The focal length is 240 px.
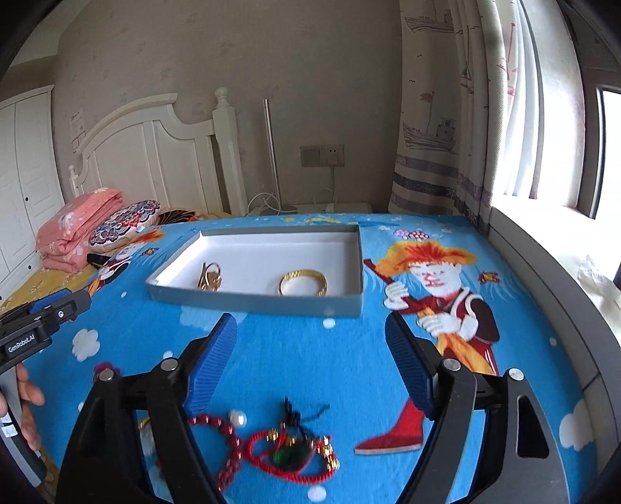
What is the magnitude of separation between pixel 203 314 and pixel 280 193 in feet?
2.71

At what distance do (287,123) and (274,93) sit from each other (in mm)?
148

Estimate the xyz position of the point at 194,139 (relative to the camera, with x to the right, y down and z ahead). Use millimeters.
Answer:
(-526, -523, 885)

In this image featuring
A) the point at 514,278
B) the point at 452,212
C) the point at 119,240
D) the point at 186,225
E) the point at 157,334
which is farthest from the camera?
the point at 119,240

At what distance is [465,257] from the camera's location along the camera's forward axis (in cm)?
32.5

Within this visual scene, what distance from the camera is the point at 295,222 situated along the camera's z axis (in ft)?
1.55

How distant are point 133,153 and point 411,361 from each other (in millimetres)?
1452

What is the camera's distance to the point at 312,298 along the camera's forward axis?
0.24m

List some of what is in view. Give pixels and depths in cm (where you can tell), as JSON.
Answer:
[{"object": "cartoon-printed blue bedspread", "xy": [295, 349], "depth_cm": 22.2}, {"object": "red cord bracelet", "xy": [289, 452]}, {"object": "shallow grey tray", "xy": [268, 301], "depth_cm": 25.3}, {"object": "looped gold ornament", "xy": [210, 276], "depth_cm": 31.4}, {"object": "smooth gold bangle", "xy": [304, 282]}, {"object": "window", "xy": [606, 155]}]

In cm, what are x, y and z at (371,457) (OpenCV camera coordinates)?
(4.3, 14.7, 12.4)

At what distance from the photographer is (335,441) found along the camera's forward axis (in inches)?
5.53

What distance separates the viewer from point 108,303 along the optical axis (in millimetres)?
295

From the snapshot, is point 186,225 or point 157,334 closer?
point 157,334

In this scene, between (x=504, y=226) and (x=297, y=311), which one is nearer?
(x=297, y=311)

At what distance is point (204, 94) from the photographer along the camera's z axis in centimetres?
81.0

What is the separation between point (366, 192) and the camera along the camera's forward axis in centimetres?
96.3

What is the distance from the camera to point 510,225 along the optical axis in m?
0.29

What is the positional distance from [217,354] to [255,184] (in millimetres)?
1016
